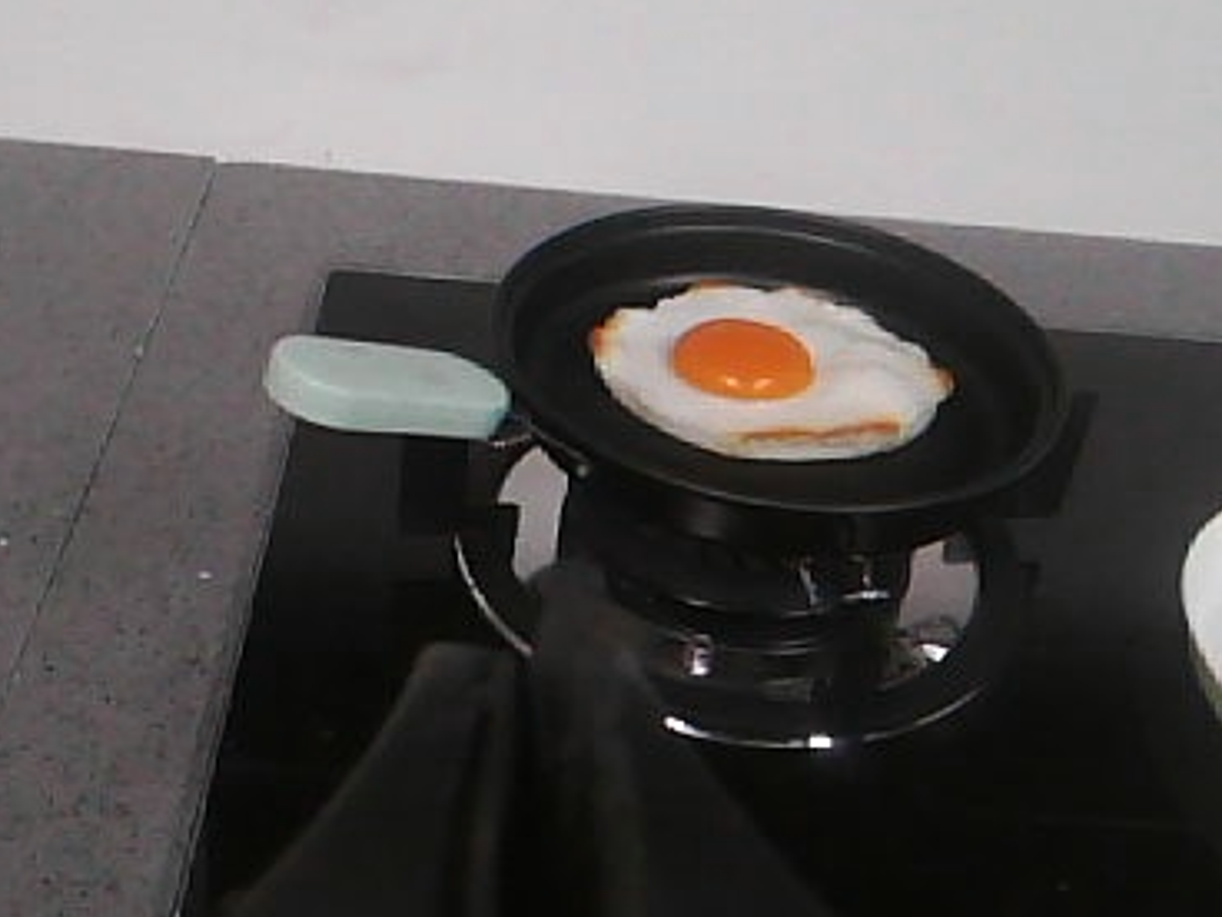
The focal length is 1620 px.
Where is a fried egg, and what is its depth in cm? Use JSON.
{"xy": [752, 373], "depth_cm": 46.9}
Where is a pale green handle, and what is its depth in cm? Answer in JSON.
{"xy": [347, 383], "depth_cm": 37.9}
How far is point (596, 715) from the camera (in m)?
0.107
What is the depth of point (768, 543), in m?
0.412
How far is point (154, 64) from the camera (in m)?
0.709
